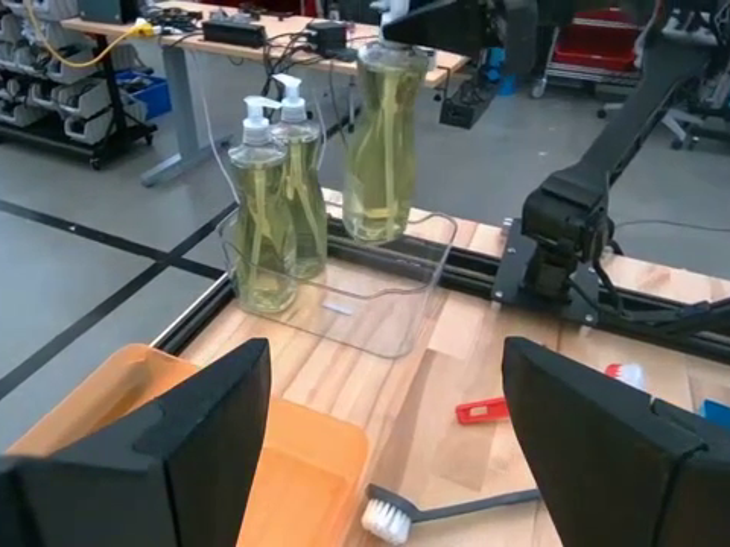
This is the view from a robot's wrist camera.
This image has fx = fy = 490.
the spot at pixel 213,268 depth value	2.1 m
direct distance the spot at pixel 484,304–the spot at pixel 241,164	0.3 m
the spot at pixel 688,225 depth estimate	2.6 m
